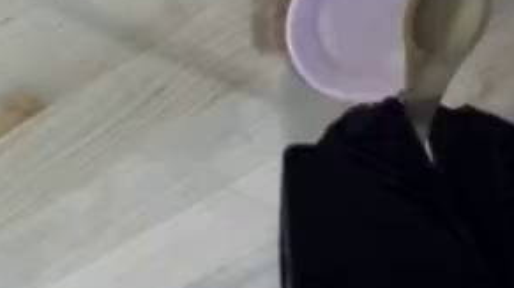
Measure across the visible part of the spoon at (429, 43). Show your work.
Real span ~ 2.1 cm
Edges: (404, 31), (464, 61)
Apparent span = sqrt((464 - 404)**2 + (61 - 31)**2) = 67 px
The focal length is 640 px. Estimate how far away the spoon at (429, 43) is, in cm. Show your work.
Depth = focal length * real span / apparent span = 640 * 2.1 / 67 = 20.1 cm
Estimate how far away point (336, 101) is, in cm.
34.2
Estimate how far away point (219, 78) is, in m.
0.333
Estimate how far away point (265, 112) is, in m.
0.342
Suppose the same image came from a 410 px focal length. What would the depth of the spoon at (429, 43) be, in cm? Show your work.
Depth = focal length * real span / apparent span = 410 * 2.1 / 67 = 12.9 cm
